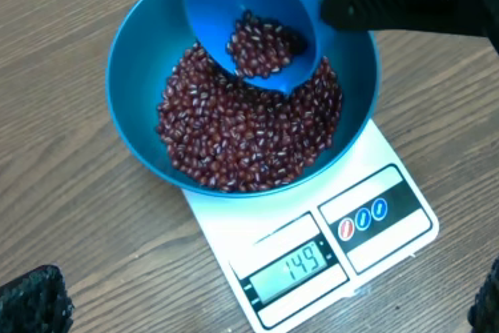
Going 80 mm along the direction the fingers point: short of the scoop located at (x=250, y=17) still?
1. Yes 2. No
1.
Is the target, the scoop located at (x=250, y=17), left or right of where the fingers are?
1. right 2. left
2.
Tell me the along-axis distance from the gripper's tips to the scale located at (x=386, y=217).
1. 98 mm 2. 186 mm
2.
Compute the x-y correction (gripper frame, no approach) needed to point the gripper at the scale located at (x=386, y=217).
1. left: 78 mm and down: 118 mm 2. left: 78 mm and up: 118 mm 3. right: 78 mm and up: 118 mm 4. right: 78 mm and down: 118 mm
4.
